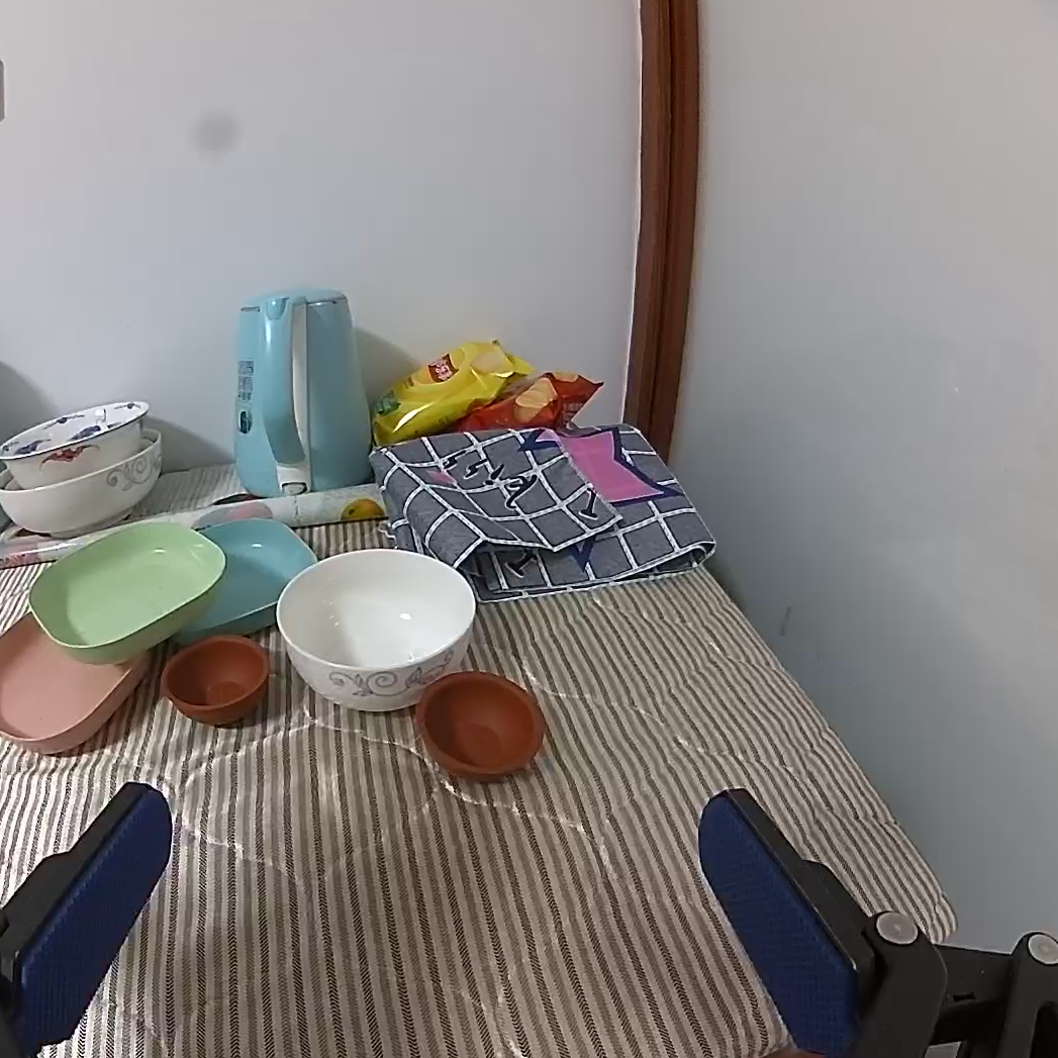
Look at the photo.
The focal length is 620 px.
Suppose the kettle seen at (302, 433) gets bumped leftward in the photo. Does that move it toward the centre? no
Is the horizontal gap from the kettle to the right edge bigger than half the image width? yes
